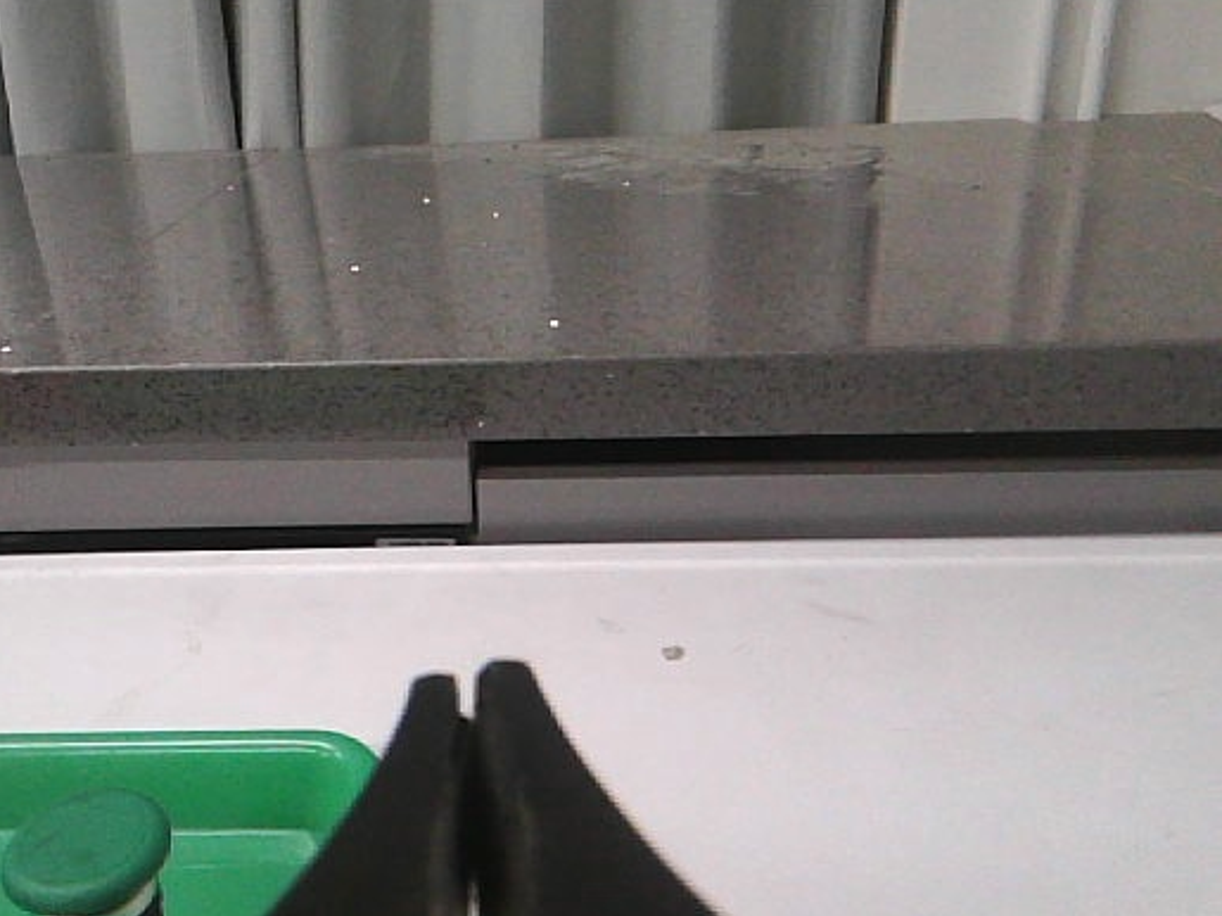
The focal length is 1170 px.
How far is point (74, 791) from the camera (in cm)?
39.1
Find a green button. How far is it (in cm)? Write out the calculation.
Position in the image: (84, 855)
Endpoints: (5, 853), (167, 853)
Span in the image = 167 - 5 = 162 px
Real span ≈ 3.7 cm
Distance from the camera = focal length * real span / span in the image = 1170 * 3.7 / 162 = 26.7 cm
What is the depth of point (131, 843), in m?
0.272
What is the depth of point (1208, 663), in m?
0.449
